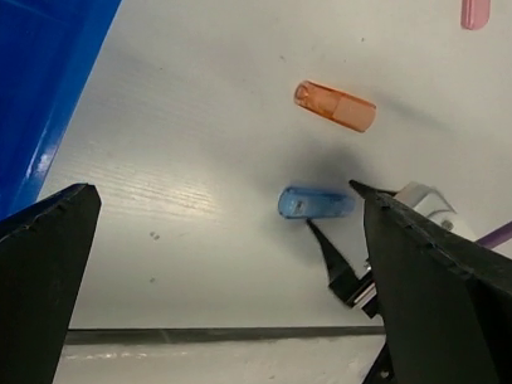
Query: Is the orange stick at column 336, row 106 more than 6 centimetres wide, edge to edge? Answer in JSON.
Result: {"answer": false}
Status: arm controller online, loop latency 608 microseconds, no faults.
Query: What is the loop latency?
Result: 608 microseconds
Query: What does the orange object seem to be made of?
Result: It seems to be made of translucent plastic.
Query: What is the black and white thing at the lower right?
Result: It looks like a robot gripper with black, pointed fingers.
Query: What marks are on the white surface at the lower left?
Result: It has a few small dark spots.
